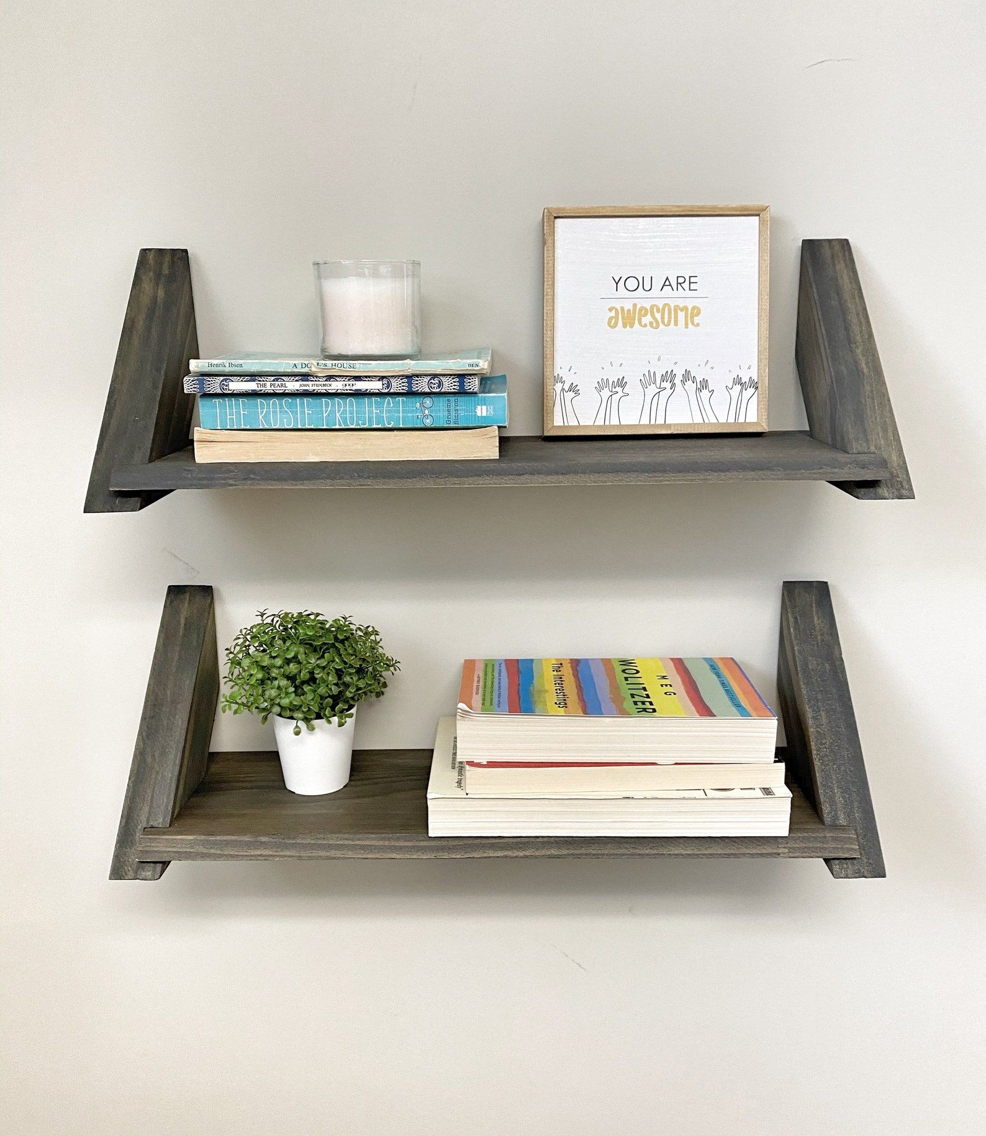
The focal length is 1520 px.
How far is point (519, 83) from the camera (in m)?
1.10
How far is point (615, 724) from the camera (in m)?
1.02
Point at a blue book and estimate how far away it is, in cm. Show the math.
Location: (358, 409)
Edge pixels: (199, 413), (506, 407)
Size in the image = sqrt((506 - 199)**2 + (413 - 407)**2) = 307 px
Physical size ~ 20.1 cm
Depth = focal length * physical size / size in the image = 1520 * 20.1 / 307 = 99.5 cm
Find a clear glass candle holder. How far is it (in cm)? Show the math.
Location: (369, 308)
Edge pixels: (315, 282), (420, 331)
Size in the image = sqrt((420 - 315)**2 + (331 - 282)**2) = 116 px
Physical size ~ 7.8 cm
Depth = focal length * physical size / size in the image = 1520 * 7.8 / 116 = 102.2 cm
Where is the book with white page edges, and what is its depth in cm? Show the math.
Location: (598, 810)
Edge pixels: (427, 797), (788, 820)
Size in the image = sqrt((788 - 427)**2 + (820 - 797)**2) = 362 px
Physical size ~ 24.6 cm
Depth = focal length * physical size / size in the image = 1520 * 24.6 / 362 = 103.3 cm
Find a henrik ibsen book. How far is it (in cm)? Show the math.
Location: (343, 366)
Edge pixels: (189, 366), (488, 364)
Size in the image = sqrt((488 - 189)**2 + (366 - 364)**2) = 299 px
Physical size ~ 19.5 cm
Depth = focal length * physical size / size in the image = 1520 * 19.5 / 299 = 99.1 cm
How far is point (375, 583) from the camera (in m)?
1.16
